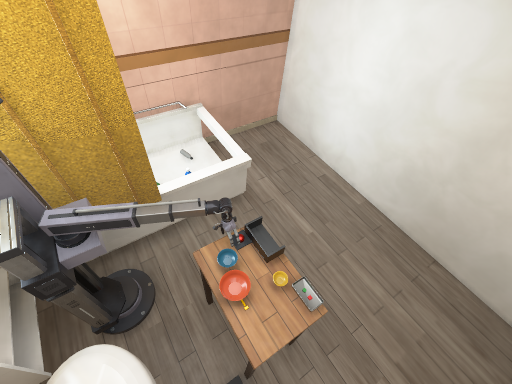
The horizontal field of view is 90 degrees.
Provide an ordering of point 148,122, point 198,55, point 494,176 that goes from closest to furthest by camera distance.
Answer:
point 494,176 → point 198,55 → point 148,122

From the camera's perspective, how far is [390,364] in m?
1.862

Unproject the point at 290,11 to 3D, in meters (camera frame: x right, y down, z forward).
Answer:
(0.368, -1.926, 2.733)

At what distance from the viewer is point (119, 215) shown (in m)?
1.210

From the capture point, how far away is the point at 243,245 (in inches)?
57.96

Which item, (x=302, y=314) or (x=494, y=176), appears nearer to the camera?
(x=302, y=314)

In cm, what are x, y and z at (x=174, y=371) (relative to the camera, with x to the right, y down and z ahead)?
(-55.4, 122.0, 174.0)

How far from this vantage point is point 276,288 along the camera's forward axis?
1.335 m

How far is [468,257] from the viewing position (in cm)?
217.7

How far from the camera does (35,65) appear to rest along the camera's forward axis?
1062 mm

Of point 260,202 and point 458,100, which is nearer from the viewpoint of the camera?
point 458,100

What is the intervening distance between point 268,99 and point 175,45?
4.643ft

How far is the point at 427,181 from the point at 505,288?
3.287 feet

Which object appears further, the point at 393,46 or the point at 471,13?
the point at 393,46

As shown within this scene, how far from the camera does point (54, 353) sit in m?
1.755

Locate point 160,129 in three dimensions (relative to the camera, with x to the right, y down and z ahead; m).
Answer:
(-1.043, -0.682, 2.796)

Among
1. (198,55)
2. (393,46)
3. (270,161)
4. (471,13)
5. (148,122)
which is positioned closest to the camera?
(471,13)

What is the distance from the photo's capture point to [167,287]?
209.6 cm

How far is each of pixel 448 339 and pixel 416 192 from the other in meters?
1.200

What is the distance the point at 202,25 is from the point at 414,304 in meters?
3.075

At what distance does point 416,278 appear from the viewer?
2310 millimetres

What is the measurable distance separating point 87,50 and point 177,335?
1.844 metres

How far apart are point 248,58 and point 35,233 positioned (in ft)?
8.227
